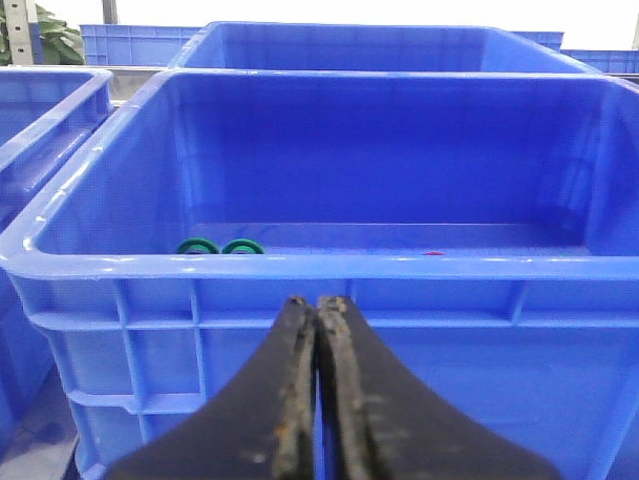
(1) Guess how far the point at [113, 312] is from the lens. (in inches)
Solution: about 8.2 inches
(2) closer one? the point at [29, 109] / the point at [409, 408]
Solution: the point at [409, 408]
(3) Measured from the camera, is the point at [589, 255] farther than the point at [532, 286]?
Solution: yep
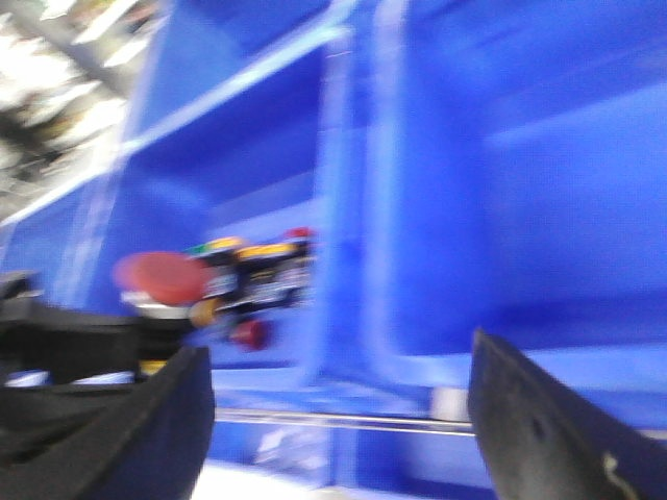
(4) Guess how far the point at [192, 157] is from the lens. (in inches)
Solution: about 26.9 inches
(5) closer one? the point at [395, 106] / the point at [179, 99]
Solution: the point at [395, 106]
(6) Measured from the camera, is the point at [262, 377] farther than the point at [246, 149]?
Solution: nope
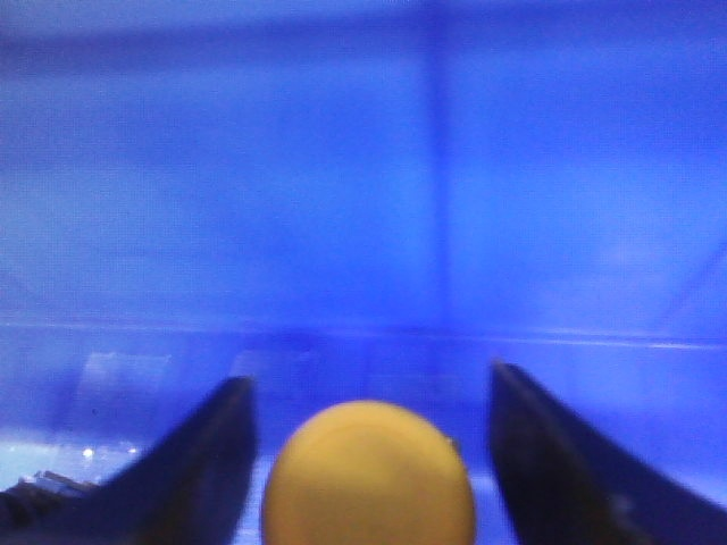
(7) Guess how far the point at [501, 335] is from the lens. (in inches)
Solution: about 7.5 inches
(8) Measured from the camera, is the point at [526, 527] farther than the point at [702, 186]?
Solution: nope
